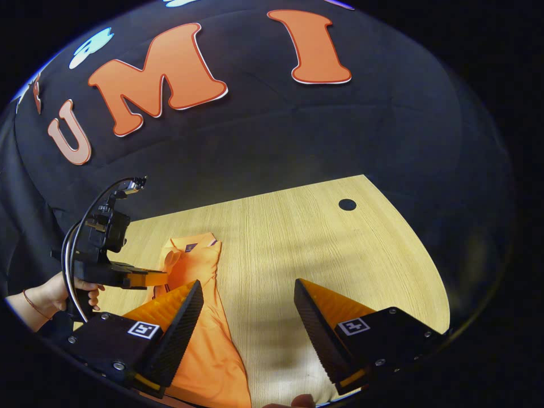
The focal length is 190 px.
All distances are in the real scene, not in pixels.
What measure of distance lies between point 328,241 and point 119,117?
670 mm

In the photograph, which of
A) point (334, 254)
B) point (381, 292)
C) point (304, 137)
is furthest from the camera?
point (304, 137)

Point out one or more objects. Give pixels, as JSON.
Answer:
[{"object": "thin bracelet", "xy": [31, 303]}]

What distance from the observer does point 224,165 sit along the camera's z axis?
0.508 metres

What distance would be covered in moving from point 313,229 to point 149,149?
52.4cm

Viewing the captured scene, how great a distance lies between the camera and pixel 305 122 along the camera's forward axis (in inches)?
16.64

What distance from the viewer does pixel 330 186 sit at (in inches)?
23.27

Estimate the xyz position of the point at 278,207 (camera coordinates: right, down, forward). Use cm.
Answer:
(2.0, 1.1, 55.7)

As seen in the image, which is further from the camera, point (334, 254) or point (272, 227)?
point (272, 227)

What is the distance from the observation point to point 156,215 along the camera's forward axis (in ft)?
2.049

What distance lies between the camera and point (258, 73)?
1.025ft

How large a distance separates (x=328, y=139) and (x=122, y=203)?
0.792m

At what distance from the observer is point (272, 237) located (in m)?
0.458

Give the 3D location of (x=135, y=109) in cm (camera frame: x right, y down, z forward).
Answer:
(-33.9, -28.9, 31.1)

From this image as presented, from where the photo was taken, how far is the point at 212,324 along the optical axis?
0.268m

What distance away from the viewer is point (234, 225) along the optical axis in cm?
52.3

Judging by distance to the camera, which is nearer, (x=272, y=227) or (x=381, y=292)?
(x=381, y=292)

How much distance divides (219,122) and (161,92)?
0.180 metres
